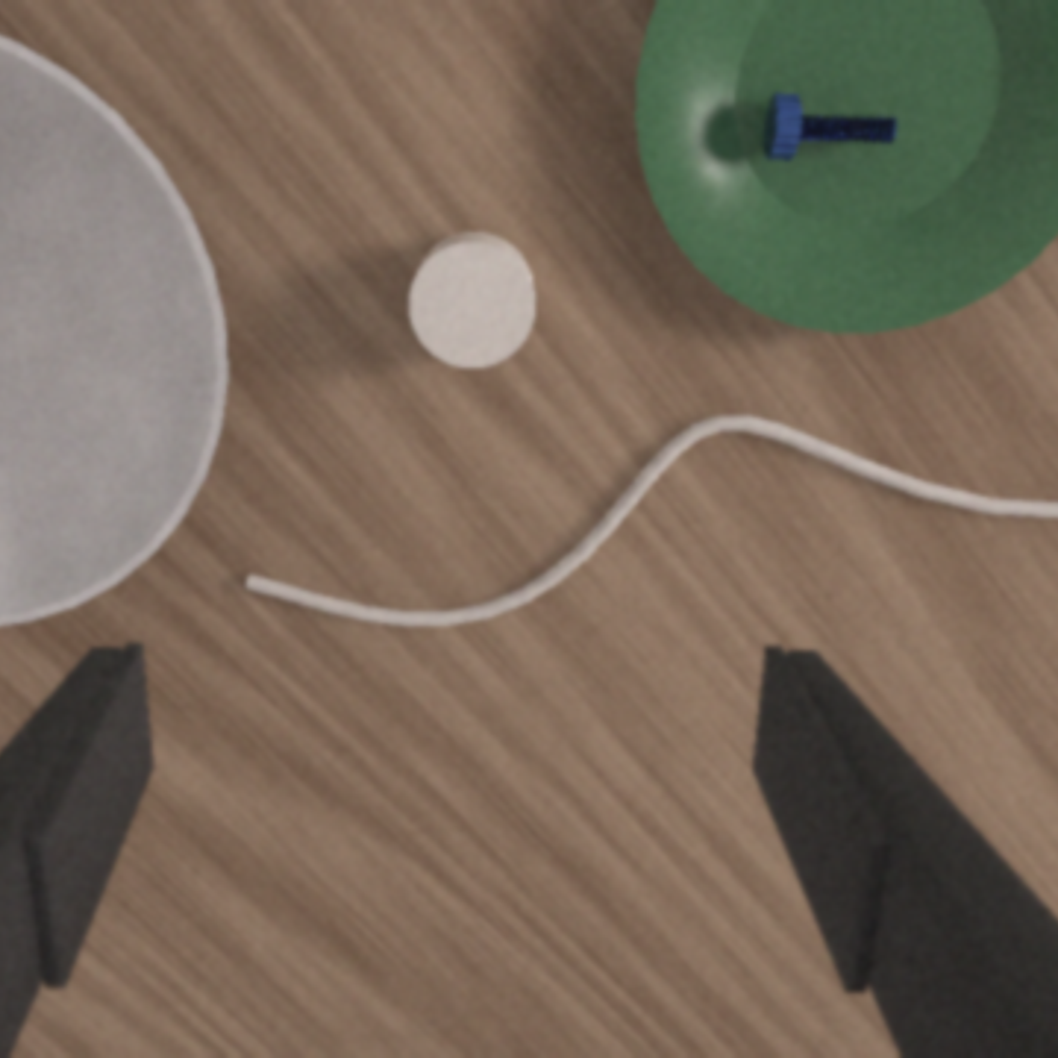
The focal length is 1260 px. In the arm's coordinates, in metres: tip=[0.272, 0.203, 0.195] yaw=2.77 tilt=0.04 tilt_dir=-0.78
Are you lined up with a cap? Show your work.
Cap: at (471, 301)
Where the gripper would land: (479, 320)
Gap right in the image ≈ -0.002 m
Gap up in the image ≈ 0.006 m
Image right, in the arm's axes = (cos(yaw), sin(yaw)) = (cos(2.77), sin(2.77)) = (-0.932, 0.363)
Image up, in the arm's axes = (-sin(yaw), cos(yaw)) = (-0.363, -0.932)
Move = gap right · image right + gap up · image up = -0.002 · (-0.932, 0.363) + 0.006 · (-0.363, -0.932) = (0.000, -0.006) m
New position = tip + move = (0.272, 0.203) + (0.000, -0.006) = (0.272, 0.197) m
Length of the move = √(0.000² + (-0.006)²) = 0.006 m
Lined up (within 0.02 m)? 0.006 < 0.02, so yes
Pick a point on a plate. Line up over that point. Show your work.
Plate: at (868, 210)
Where the gripper would land: (479, 320)
Gap right in the image ≈ 0.121 m
Gap up in the image ≈ 0.031 m
Image right, in the arm's axes = (cos(yaw), sin(yaw)) = (cos(2.77), sin(2.77)) = (-0.932, 0.363)
Image up, in the arm's axes = (-sin(yaw), cos(yaw)) = (-0.363, -0.932)
Move = gap right · image right + gap up · image up = 0.121 · (-0.932, 0.363) + 0.031 · (-0.363, -0.932) = (-0.124, 0.015) m
New position = tip + move = (0.272, 0.203) + (-0.124, 0.015) = (0.148, 0.218) m
Length of the move = √((-0.124)² + 0.015²) = 0.125 m
Already lined up (within 0.02 m)? 0.125 ≥ 0.02, so no
